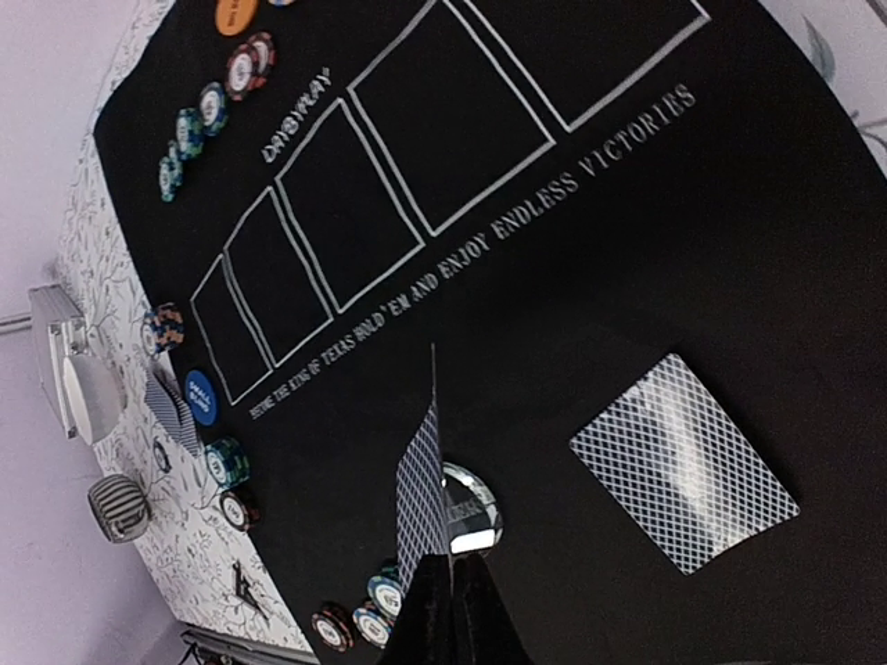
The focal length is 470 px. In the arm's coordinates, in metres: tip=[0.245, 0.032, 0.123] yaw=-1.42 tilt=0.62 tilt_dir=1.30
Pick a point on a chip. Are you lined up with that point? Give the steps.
Chip: at (244, 58)
Spot straight below the gripper: (596, 411)
Error right in the image ~ -0.221 m
Error up in the image ~ 0.198 m
Image right, in the arm's axes = (cos(yaw), sin(yaw)) = (cos(-1.42), sin(-1.42)) = (0.150, -0.989)
Image up, in the arm's axes = (-sin(yaw), cos(yaw)) = (0.989, 0.150)
Move = error right * image right + error up * image up = -0.221 * (0.150, -0.989) + 0.198 * (0.989, 0.150) = (0.163, 0.248) m
Target = tip + move = (0.245, 0.032) + (0.163, 0.248) = (0.408, 0.280) m
Length of the move = sqrt(0.163**2 + 0.248**2) = 0.297 m
Lined up (within 0.02 m)? 0.297 >= 0.02, so no
